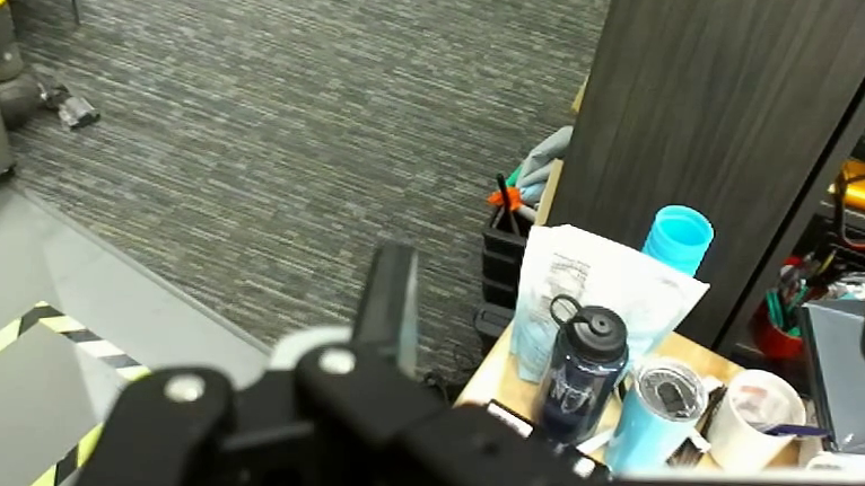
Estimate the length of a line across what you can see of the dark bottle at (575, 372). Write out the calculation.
Actual size ≈ 8.5 cm
Edge pixels: (549, 364), (614, 385)
Size in the image = √((614 - 549)² + (385 - 364)²) = 68 px
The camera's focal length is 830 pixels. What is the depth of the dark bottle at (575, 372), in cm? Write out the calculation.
Distance from the camera = focal length × actual size / size in the image = 830 × 8.5 / 68 = 103.8 cm
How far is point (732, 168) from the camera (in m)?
1.37
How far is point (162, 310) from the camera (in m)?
2.29
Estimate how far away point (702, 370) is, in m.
1.28
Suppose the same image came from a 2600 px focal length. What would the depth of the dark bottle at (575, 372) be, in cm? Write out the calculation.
Distance from the camera = focal length × actual size / size in the image = 2600 × 8.5 / 68 = 325.0 cm
